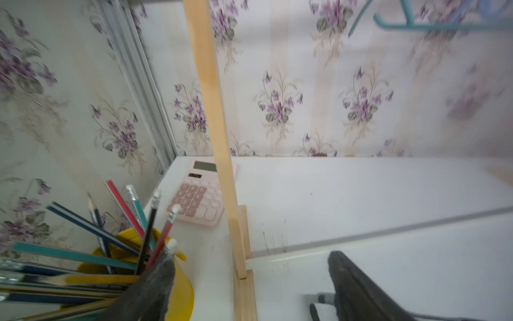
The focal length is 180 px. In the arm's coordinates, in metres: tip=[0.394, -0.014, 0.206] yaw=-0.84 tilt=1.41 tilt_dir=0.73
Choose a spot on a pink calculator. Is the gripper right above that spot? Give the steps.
Pink calculator: at (198, 197)
Where the gripper would land: below the picture
Error right in the picture ≈ -0.117 m
Error up in the picture ≈ 0.205 m
Picture right, in the arm's axes = (cos(yaw), sin(yaw)) = (cos(-0.84), sin(-0.84)) = (0.667, -0.745)
Picture up, in the arm's axes = (-sin(yaw), cos(yaw)) = (0.745, 0.667)
Move = error right * picture right + error up * picture up = -0.117 * (0.667, -0.745) + 0.205 * (0.745, 0.667) = (0.075, 0.224) m
Target = tip + move = (0.394, -0.014) + (0.075, 0.224) = (0.469, 0.210) m
Length of the move = sqrt(0.075^2 + 0.224^2) = 0.236 m
Lined up (within 0.02 m)? 0.236 >= 0.02, so no
